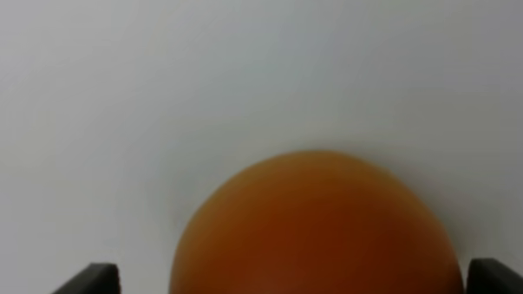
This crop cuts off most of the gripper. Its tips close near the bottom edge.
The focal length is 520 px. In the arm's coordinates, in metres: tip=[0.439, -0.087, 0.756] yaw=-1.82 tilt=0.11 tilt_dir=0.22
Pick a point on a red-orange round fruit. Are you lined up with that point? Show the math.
Red-orange round fruit: at (316, 258)
Going straight down, the gripper lands at: (296, 290)
Offset right in the picture ≈ 0.003 m
Offset up in the picture ≈ 0.016 m
Picture right, in the arm's axes = (cos(yaw), sin(yaw)) = (cos(-1.82), sin(-1.82)) = (-0.247, -0.969)
Picture up, in the arm's axes = (-sin(yaw), cos(yaw)) = (0.969, -0.247)
Move = offset right · picture right + offset up · picture up = 0.003 · (-0.247, -0.969) + 0.016 · (0.969, -0.247) = (0.015, -0.007) m
Goal = tip + move = (0.439, -0.087) + (0.015, -0.007) = (0.454, -0.094) m
Length of the move = √(0.015² + (-0.007)²) = 0.017 m
Lined up (within 0.02 m)? 0.017 < 0.02, so yes
